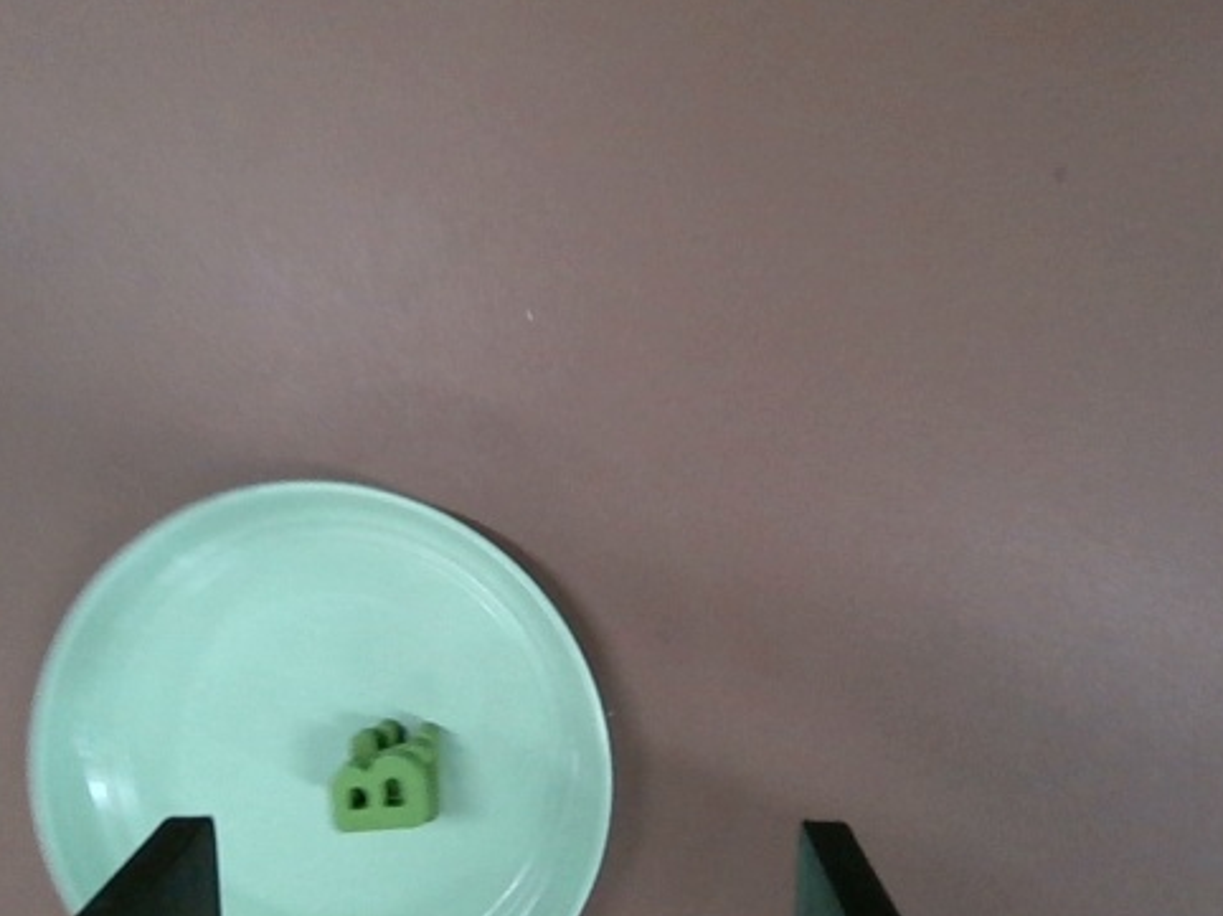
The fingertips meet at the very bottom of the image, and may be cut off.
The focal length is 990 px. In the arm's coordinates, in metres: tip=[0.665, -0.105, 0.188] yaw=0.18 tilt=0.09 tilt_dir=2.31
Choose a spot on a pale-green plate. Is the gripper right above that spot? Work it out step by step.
Pale-green plate: at (156, 645)
Where the gripper would land: (564, 681)
Offset right in the picture ~ -0.147 m
Offset up in the picture ~ 0.011 m
Picture right, in the arm's axes = (cos(yaw), sin(yaw)) = (cos(0.18), sin(0.18)) = (0.984, 0.179)
Picture up, in the arm's axes = (-sin(yaw), cos(yaw)) = (-0.179, 0.984)
Move = offset right * picture right + offset up * picture up = -0.147 * (0.984, 0.179) + 0.011 * (-0.179, 0.984) = (-0.147, -0.015) m
Goal = tip + move = (0.665, -0.105) + (-0.147, -0.015) = (0.518, -0.120) m
Length of the move = sqrt((-0.147)**2 + (-0.015)**2) = 0.148 m
Lined up (within 0.02 m)? 0.148 >= 0.02, so no
